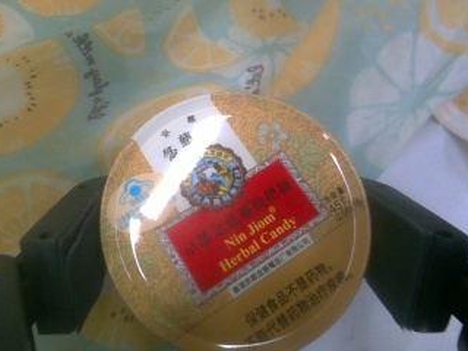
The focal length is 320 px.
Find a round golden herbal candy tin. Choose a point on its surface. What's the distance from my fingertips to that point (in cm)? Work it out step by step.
Where the fingertips would meet: pixel (224, 196), depth ≈ 11.4 cm
Round golden herbal candy tin: pixel (234, 217), depth ≈ 7.2 cm
Ahead = object depth − fingertip depth = 7.2 − 11.4 = -4.2 cm
Right of the fingertips ≈ -0.1 cm
Down from the fingertips ≈ 0.2 cm
Straight-line distance = √(ahead² + right² + down²) = √((-4.2)² + (-0.1)² + 0.2²) = 4.2 cm
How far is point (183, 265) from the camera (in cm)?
6.9
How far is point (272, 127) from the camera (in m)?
0.075
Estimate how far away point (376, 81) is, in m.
0.133
